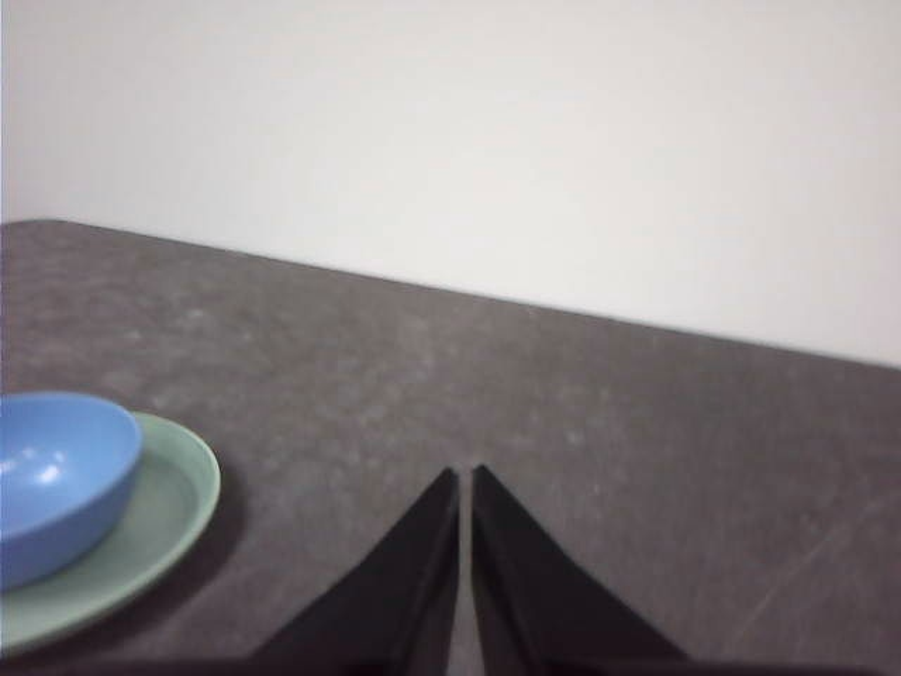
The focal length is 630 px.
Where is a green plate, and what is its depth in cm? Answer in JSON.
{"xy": [171, 507], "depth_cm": 39.2}
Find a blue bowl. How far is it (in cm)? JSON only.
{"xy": [71, 449], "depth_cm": 38.3}
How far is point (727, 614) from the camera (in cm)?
35.1
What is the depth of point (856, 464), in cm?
49.6
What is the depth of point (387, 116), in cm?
71.6
